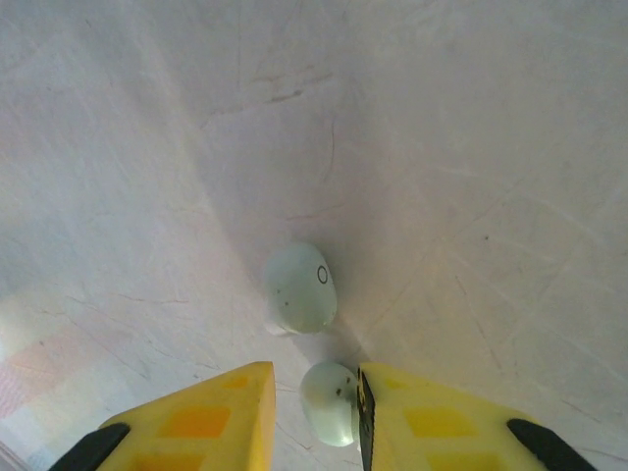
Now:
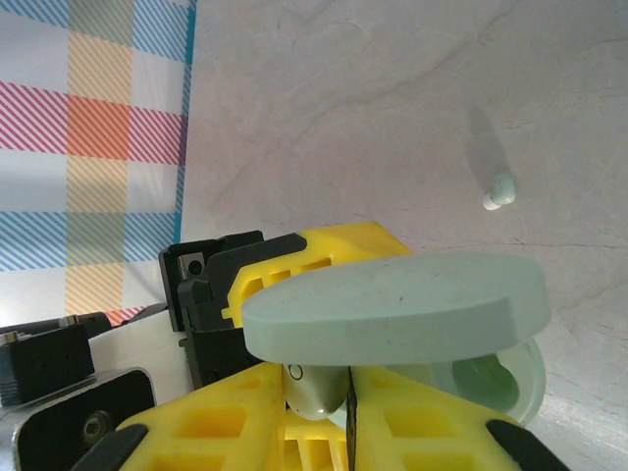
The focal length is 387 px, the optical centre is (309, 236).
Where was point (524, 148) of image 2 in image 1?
[329, 162]
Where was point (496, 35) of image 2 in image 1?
out of view
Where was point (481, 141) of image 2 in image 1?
[221, 144]
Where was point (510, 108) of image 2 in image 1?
[262, 32]
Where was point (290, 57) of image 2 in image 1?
out of view
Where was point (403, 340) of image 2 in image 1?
moved
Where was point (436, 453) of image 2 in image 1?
on the gripper
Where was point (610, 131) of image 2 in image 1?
[600, 94]
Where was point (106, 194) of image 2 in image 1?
out of view
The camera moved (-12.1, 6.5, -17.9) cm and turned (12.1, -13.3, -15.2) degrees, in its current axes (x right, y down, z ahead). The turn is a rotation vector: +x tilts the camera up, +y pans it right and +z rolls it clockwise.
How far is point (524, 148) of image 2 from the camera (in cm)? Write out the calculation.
Match in image 1: (329, 162)
Lens distortion: small
Corrected for the turn = (329, 162) rotated by (-12.1, 13.3, 15.2) degrees = (429, 263)
Shift in y = 263 − 148 = 115 px
Pixels from centre = 263 − 236 = 27 px
Depth = (focal length × move down − pixels from centre × move ahead) / shift = (387 × 6.5 − 27 × (-17.9)) / 115 = (2515.5 − (-483.3)) / 115 = 2998.8 / 115 = 26.1 cm
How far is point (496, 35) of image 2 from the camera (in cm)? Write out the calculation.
Match in image 1: out of view, so can't triangulate
Depth by eye ≈ 27.0 cm
